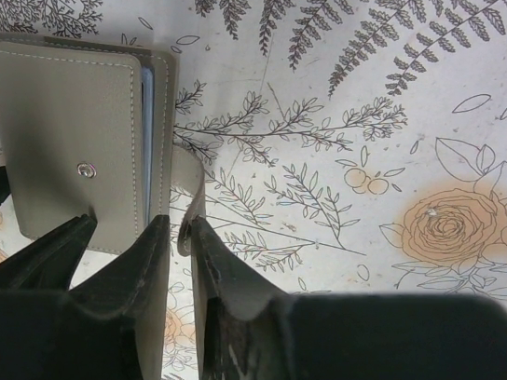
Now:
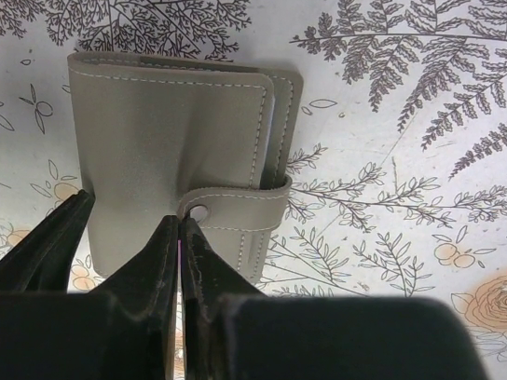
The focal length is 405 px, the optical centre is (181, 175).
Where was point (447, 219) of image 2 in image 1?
[344, 141]
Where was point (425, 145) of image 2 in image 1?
[293, 65]
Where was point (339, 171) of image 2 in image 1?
[225, 105]
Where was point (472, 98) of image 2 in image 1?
[319, 9]
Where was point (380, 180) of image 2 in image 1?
[265, 108]
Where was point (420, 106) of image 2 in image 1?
[274, 26]
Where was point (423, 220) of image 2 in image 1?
[321, 145]
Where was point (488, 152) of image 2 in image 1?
[356, 62]
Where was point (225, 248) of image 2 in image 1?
[129, 189]
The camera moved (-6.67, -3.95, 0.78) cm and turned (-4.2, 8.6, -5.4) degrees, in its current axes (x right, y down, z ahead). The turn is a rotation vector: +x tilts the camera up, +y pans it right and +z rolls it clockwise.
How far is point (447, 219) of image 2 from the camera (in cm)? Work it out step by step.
Match in image 1: (344, 141)
Lens distortion: small
Corrected for the turn = (344, 141) rotated by (4.2, -8.6, 5.4) degrees = (282, 125)
Disparity in x = 282 - 447 = -165 px
Pixels from centre = 282 - 181 = 101 px
Depth = (focal length * move right - pixels from centre * move ahead) / disparity = (405 * (-6.67) - 101 * 0.78) / (-165) = (-2701.35 - 78.78) / (-165) = -2780.13 / (-165) = 16.8 cm
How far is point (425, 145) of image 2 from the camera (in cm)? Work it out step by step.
Match in image 1: (293, 65)
Lens distortion: small
Corrected for the turn = (293, 65) rotated by (4.2, -8.6, 5.4) degrees = (242, 45)
Disparity in x = 242 - 425 = -183 px
Pixels from centre = 242 - 181 = 61 px
Depth = (focal length * move right - pixels from centre * move ahead) / disparity = (405 * (-6.67) - 61 * 0.78) / (-183) = (-2701.35 - 47.58) / (-183) = -2748.93 / (-183) = 15.0 cm
